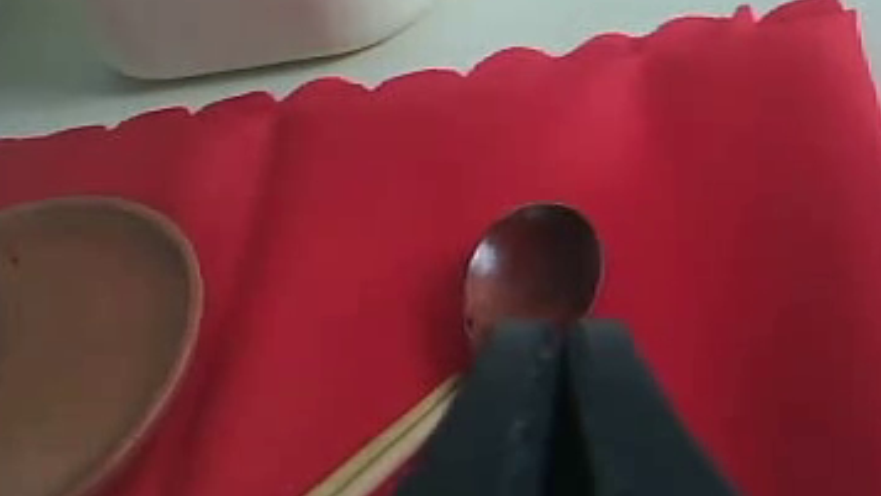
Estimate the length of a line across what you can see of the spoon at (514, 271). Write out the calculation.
Real size ≈ 4.1 cm
Endpoints: (464, 285), (600, 250)
Size in pixels = √((600 − 464)² + (285 − 250)²) = 140 px
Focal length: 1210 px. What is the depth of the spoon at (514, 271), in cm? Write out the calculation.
Depth = focal length × real size ÷ size in pixels = 1210 × 4.1 ÷ 140 = 35.4 cm
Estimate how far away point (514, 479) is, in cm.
8.6
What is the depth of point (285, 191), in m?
0.42
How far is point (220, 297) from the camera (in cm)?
38.6
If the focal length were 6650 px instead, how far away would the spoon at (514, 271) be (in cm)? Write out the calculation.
Depth = focal length × real size ÷ size in pixels = 6650 × 4.1 ÷ 140 = 194.7 cm
